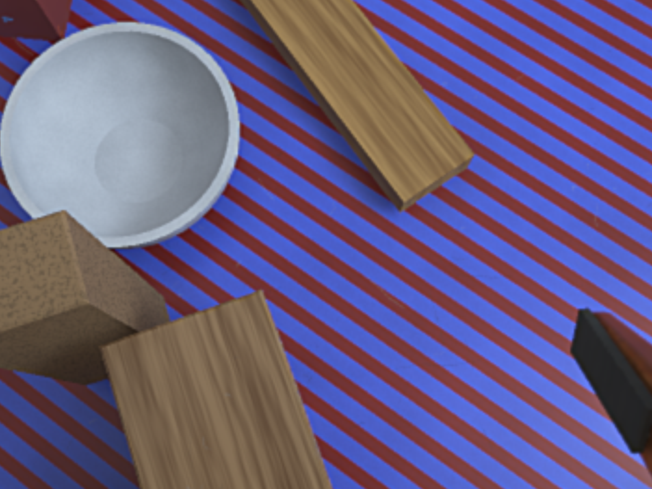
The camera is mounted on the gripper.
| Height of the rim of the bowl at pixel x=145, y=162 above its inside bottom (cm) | 2.7 |
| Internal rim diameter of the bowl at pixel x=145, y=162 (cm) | 7.8 |
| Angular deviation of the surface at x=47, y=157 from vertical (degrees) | 44 |
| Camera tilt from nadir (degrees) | 16 |
